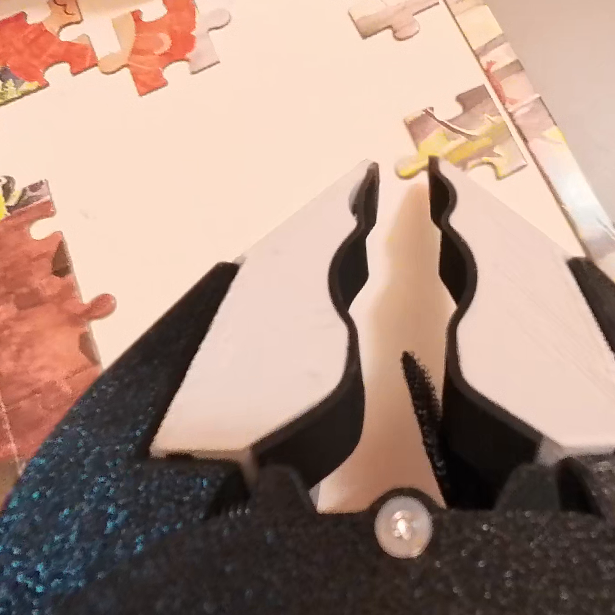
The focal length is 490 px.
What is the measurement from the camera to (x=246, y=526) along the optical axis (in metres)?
0.06

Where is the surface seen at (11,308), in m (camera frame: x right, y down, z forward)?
(-0.093, -0.004, 0.190)

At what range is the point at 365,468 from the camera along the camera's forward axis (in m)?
0.16

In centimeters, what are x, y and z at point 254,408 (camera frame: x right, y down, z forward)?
(-0.6, 1.3, 7.5)

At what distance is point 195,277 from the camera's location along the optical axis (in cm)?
17.5

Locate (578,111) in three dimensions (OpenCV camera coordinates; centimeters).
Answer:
(9.3, -6.7, 14.4)

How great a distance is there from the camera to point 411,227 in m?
0.16

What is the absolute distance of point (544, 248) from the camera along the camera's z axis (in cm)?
8.9

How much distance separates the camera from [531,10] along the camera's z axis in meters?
0.15

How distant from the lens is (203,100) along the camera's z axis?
17.7 centimetres

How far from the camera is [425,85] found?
6.19 inches

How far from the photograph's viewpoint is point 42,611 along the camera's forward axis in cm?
6.2
